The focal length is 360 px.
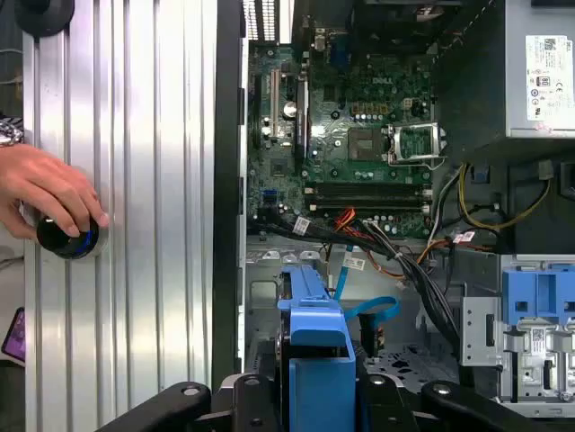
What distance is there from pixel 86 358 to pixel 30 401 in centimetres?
9.2

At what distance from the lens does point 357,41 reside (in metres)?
0.402

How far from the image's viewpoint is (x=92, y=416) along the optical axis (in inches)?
18.24

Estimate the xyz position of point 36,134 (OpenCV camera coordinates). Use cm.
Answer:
(-32.8, -11.2, 46.5)

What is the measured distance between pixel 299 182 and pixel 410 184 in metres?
0.140

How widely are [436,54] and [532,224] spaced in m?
0.244

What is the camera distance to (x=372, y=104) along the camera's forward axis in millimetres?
457

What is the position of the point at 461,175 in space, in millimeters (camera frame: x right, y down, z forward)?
(219, -56, 442)

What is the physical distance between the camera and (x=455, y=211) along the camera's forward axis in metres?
0.466

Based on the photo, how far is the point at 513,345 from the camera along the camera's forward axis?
0.306m

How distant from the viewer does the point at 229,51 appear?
29.7 centimetres

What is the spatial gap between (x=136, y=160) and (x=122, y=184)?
0.117 ft

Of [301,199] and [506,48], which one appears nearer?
[506,48]

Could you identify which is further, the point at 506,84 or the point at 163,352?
the point at 163,352

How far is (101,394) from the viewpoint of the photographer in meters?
0.465

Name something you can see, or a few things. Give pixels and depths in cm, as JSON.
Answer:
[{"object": "knob", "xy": [67, 242], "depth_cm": 41.6}]

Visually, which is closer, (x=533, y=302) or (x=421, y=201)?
(x=533, y=302)

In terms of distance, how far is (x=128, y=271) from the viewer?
0.468 metres
